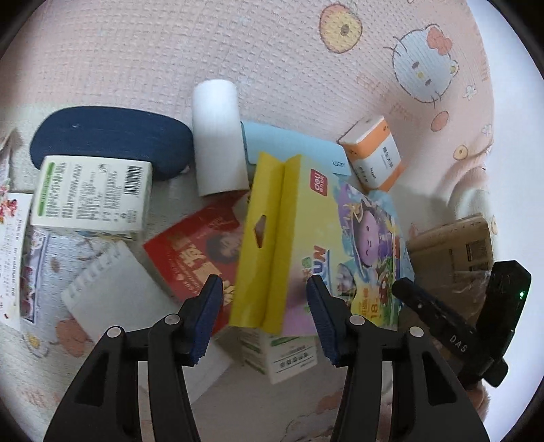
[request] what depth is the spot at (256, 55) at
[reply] 14.0 centimeters.
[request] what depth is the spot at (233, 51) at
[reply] 13.2 centimeters.
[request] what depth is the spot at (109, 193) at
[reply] 9.2 centimeters.
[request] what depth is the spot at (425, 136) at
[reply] 32.0 centimeters.
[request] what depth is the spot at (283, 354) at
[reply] 12.6 centimeters.
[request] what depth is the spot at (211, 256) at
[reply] 13.8 centimeters.
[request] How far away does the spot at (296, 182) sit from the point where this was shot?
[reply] 13.3 centimeters.
